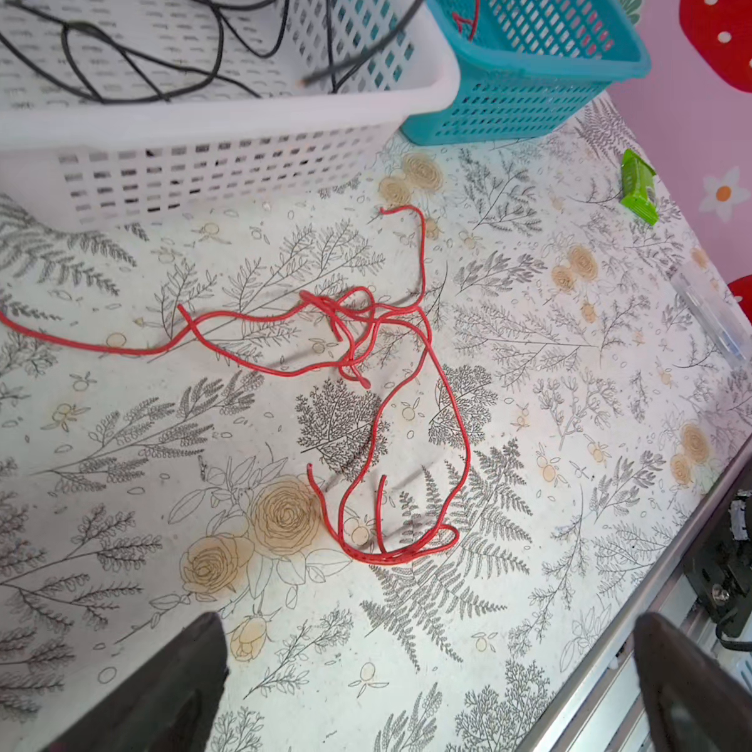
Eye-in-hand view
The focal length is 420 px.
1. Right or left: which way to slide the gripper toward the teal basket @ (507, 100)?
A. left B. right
B
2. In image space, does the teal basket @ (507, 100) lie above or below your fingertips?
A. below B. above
B
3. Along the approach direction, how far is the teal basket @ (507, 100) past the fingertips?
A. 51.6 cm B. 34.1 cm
B
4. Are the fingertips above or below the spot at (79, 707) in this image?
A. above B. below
A
